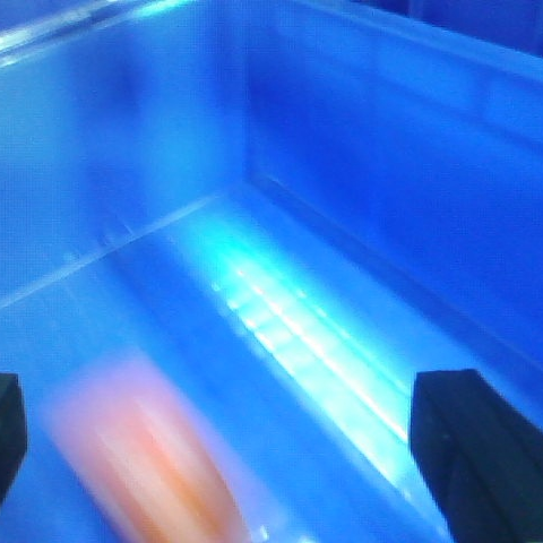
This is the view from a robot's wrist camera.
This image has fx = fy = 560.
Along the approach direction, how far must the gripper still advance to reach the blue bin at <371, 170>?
24.4 cm
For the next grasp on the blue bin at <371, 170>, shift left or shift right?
Right
